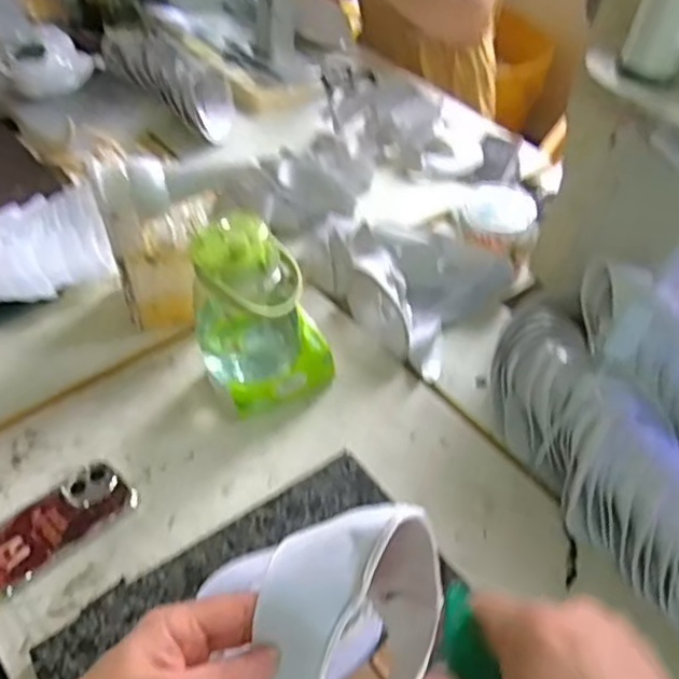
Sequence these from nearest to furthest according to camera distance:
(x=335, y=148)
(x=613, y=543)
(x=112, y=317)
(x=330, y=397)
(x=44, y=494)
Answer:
1. (x=613, y=543)
2. (x=44, y=494)
3. (x=330, y=397)
4. (x=112, y=317)
5. (x=335, y=148)

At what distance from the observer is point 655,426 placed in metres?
0.70

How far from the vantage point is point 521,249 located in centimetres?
100.9

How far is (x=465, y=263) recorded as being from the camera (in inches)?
41.24

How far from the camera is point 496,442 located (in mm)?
827

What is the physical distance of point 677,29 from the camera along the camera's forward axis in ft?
2.24

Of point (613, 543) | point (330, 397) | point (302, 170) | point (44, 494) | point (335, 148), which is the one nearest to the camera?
point (613, 543)

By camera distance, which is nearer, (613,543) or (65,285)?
(613,543)

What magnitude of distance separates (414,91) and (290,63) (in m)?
0.27

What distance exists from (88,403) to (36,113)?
2.168ft

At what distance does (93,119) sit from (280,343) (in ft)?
2.23

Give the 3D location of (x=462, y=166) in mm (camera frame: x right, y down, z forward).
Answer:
(211, -286, 1199)

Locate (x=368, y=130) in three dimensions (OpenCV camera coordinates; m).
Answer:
(0.052, -0.356, 1.251)

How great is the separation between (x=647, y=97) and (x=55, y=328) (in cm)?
74.0

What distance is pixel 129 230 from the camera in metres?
0.81

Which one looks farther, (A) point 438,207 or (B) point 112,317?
(A) point 438,207

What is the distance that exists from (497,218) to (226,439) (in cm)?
59.3

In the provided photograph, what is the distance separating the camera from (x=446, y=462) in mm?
784

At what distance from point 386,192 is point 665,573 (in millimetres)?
752

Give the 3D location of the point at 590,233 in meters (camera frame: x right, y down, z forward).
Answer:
(0.319, -0.131, 0.879)

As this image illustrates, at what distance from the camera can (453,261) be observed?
3.427 ft

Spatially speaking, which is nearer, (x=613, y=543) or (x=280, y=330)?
(x=613, y=543)

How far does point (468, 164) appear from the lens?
3.947 ft
